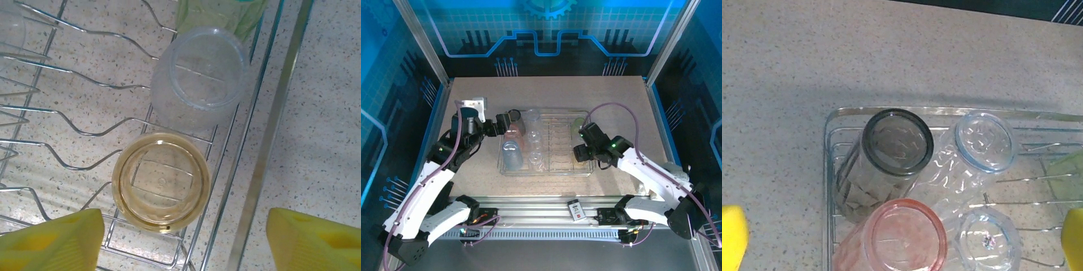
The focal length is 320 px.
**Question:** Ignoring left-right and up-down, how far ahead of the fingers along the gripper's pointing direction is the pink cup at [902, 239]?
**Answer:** 8.6 centimeters

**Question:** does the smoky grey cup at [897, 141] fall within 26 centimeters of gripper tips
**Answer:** yes

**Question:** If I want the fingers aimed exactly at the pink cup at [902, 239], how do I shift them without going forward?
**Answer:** 0.0 centimeters to the right; 10.8 centimeters down

